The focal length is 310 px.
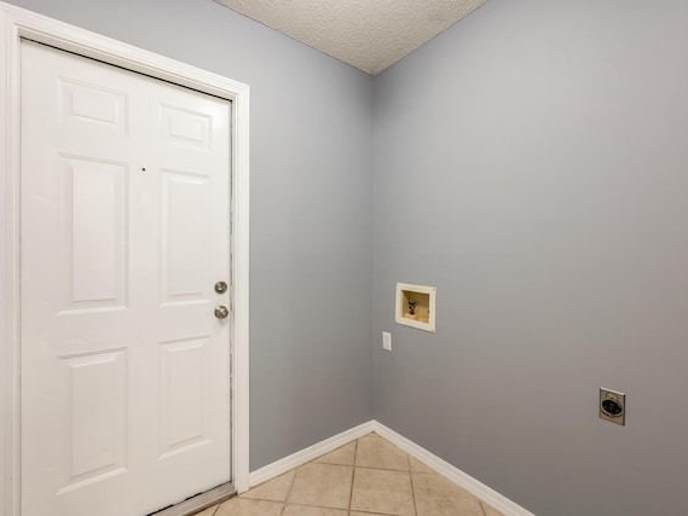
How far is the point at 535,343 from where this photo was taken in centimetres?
137

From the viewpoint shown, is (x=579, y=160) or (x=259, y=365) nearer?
(x=579, y=160)

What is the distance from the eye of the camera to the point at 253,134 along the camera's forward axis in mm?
1564

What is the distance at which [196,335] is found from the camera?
57.3 inches

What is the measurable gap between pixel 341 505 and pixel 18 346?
4.94 ft

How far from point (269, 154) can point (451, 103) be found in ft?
3.33

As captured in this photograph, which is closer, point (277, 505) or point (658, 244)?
point (658, 244)

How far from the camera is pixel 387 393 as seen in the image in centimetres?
203

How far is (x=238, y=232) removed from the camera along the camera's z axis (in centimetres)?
151

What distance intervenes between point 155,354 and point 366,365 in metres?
1.30

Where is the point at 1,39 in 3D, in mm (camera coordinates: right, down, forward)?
(-1172, -748, 992)

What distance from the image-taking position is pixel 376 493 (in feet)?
5.06

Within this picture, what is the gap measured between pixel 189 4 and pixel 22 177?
1.03 m

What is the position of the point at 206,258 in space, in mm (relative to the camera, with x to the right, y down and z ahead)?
(-687, 0, 1481)

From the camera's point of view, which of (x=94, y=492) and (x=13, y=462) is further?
(x=94, y=492)

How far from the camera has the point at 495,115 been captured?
1.50m

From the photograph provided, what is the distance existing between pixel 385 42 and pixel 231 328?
71.1 inches

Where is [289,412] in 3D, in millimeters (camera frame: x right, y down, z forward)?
(-315, 878, 1720)

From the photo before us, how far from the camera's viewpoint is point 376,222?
6.84 feet

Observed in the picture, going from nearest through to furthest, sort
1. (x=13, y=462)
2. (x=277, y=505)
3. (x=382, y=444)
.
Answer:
(x=13, y=462) < (x=277, y=505) < (x=382, y=444)

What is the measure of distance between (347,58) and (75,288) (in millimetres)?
1894

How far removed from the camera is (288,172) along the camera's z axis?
1691mm

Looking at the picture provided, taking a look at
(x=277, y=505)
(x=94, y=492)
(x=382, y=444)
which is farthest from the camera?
(x=382, y=444)
